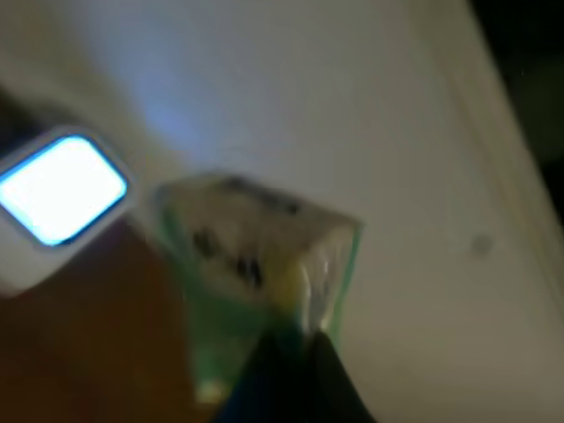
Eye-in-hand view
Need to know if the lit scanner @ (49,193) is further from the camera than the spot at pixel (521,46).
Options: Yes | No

Yes

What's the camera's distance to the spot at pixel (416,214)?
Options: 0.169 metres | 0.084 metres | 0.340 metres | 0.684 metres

0.340 metres

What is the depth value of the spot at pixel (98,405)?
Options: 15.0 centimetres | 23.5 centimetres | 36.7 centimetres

36.7 centimetres

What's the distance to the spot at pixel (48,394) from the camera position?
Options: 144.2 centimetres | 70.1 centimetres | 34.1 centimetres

34.1 centimetres

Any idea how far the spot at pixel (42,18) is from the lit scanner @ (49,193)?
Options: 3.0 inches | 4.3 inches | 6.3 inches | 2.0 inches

6.3 inches

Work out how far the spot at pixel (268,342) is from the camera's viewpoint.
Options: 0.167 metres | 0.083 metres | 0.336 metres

0.083 metres

